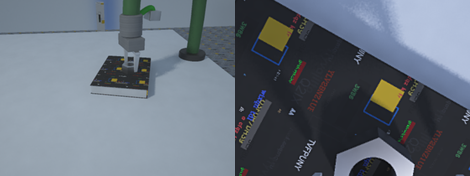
**Next, the distance between the book at <299, 119> and pixel <345, 121>. Measure in centimeters. Just the number.**
2.6

**is the camera less than 20 centimeters away from the book at <299, 119>**
Yes

**Range to pixel <279, 132>? Measure in centimeters. Just the number.**
13.6

**Which is the far one, pixel <307, 9> or pixel <286, 15>?**
pixel <307, 9>

**Determine whether pixel <240, 142> is located at a distance greater than 10 centimeters from the camera.**
Yes

